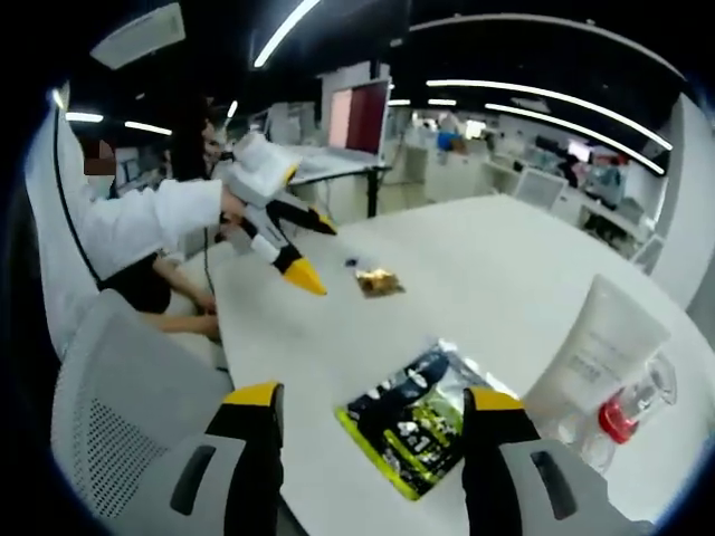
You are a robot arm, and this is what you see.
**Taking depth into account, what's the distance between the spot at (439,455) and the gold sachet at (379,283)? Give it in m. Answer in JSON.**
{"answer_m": 0.267}

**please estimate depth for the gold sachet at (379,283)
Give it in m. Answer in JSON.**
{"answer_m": 0.377}

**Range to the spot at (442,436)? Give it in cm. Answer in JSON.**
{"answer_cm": 18.1}

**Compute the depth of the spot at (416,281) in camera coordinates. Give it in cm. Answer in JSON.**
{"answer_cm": 38.4}

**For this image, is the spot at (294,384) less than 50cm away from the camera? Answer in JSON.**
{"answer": true}

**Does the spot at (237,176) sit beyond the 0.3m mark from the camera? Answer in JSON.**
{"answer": false}

